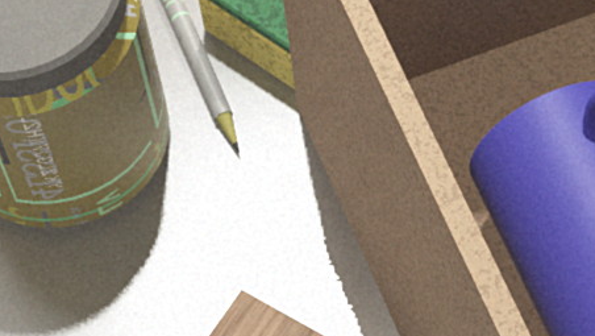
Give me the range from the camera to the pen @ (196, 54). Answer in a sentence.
It's about 77.2 centimeters away.

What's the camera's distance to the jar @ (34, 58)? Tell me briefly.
About 65.5 centimeters.

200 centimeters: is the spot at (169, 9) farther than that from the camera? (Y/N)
N

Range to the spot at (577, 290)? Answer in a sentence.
The camera is 65.3 centimeters from the spot at (577, 290).

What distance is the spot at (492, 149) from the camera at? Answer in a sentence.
The spot at (492, 149) sits about 68.7 centimeters away.

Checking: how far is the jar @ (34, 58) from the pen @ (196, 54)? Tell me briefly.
roughly 12.7 centimeters

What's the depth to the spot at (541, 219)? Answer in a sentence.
I'd say 66.7 centimeters.

